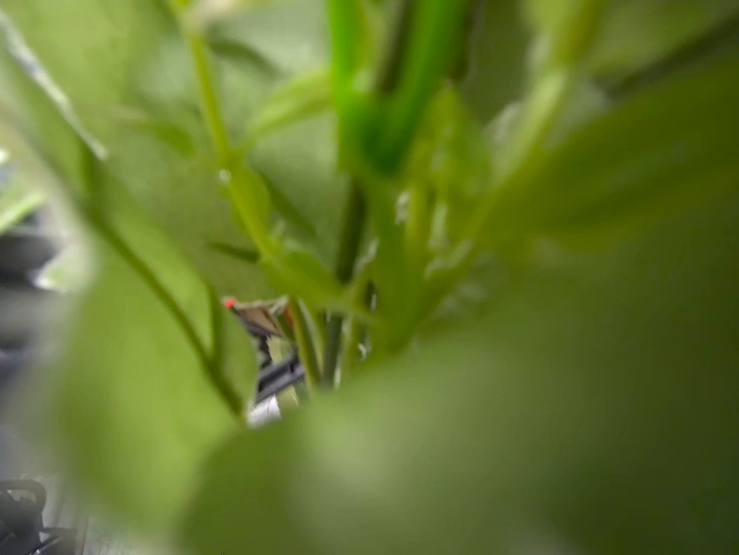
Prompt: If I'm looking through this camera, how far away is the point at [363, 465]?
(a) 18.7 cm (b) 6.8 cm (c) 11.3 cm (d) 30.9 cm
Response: (b)

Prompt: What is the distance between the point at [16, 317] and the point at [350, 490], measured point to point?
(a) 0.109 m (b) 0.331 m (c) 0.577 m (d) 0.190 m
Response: (d)

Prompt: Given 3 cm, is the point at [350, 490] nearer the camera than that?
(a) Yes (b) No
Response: (b)

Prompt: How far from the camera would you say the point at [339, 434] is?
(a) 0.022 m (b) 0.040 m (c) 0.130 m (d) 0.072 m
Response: (d)

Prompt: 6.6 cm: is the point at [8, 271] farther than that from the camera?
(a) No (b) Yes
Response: (b)

